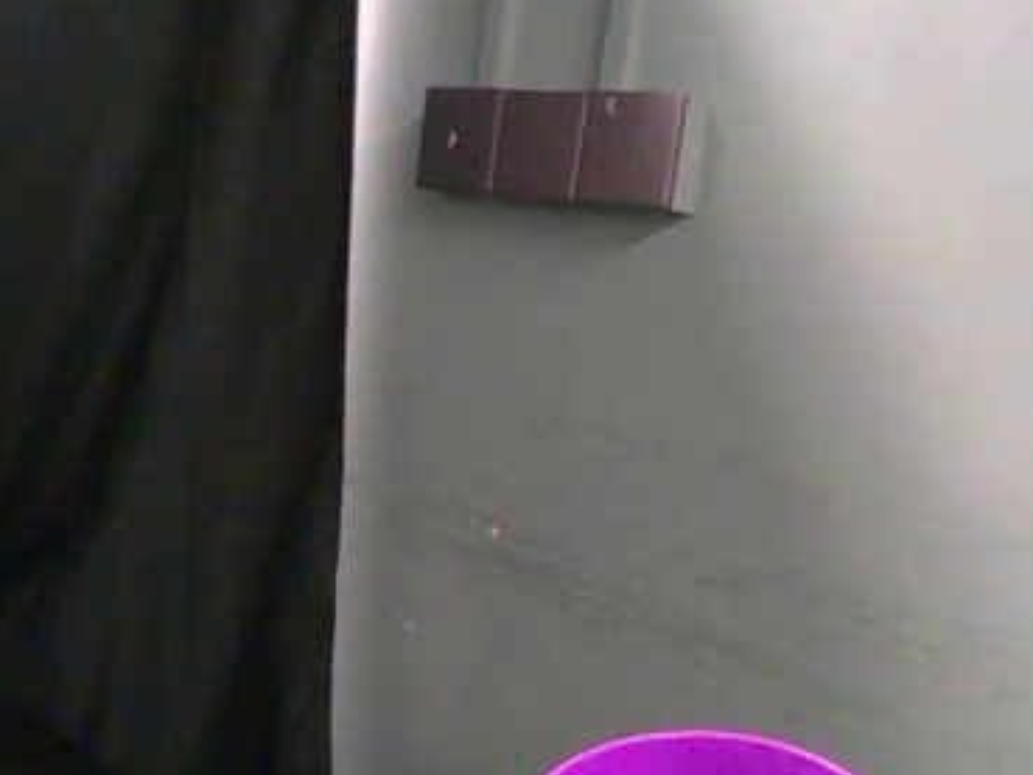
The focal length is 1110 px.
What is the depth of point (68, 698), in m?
0.944
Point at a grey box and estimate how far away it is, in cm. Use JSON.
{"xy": [463, 118], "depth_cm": 94.2}
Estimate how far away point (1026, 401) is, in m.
0.729
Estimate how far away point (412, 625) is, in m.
1.029
